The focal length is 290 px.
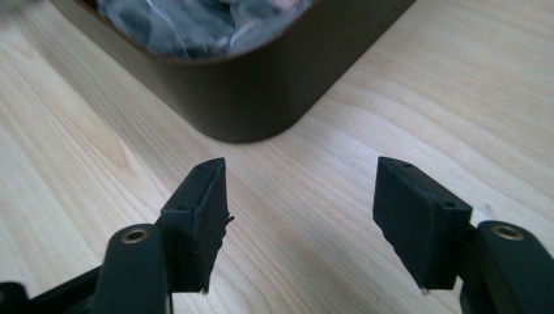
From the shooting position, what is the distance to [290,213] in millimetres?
140

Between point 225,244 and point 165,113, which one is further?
point 165,113

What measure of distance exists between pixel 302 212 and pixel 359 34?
100mm

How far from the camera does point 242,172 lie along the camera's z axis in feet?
0.503

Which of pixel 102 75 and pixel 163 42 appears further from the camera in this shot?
pixel 102 75

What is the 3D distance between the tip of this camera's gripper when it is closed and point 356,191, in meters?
0.043

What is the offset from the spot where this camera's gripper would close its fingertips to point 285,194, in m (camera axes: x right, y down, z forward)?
(-0.004, 0.013, 0.033)

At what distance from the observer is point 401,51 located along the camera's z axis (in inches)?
6.86

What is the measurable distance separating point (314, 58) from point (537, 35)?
5.66 inches

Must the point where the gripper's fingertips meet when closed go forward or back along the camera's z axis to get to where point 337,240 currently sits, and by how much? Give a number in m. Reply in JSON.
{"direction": "forward", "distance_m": 0.020}

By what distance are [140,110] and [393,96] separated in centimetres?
15.5

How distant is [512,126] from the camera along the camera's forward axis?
145 millimetres

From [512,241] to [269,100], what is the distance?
0.098m

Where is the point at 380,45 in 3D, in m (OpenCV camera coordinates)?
(0.066, -0.070, 0.178)

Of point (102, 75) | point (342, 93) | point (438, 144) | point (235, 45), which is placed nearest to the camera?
point (235, 45)

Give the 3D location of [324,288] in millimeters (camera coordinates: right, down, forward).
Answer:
(21, 58, 125)

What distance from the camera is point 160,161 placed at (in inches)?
6.43

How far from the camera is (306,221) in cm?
13.8

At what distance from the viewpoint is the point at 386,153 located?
147 millimetres

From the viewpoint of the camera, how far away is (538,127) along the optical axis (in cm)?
14.3

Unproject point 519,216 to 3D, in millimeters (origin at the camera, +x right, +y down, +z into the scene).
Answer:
(109, 27, 127)

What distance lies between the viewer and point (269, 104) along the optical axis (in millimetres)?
132

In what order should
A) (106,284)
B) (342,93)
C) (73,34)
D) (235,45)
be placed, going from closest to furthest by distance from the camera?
(106,284)
(235,45)
(342,93)
(73,34)

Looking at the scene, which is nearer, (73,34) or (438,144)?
(438,144)

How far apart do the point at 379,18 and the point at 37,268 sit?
0.228 meters

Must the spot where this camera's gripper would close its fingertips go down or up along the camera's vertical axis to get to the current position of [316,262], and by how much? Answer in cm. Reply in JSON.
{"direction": "down", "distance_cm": 4.2}

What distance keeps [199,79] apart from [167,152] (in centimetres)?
7.0
